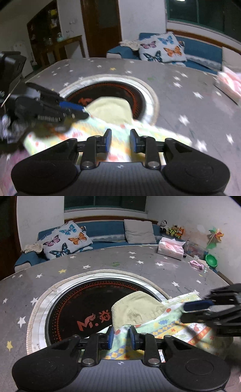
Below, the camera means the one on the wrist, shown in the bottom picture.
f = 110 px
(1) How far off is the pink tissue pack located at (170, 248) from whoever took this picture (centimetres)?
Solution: about 43.1 centimetres
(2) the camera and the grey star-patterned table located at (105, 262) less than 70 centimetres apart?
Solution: yes
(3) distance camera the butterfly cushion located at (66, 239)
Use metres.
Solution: about 1.088 metres
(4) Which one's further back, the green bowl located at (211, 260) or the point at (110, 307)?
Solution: the green bowl located at (211, 260)
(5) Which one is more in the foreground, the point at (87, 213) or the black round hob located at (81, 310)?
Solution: the black round hob located at (81, 310)
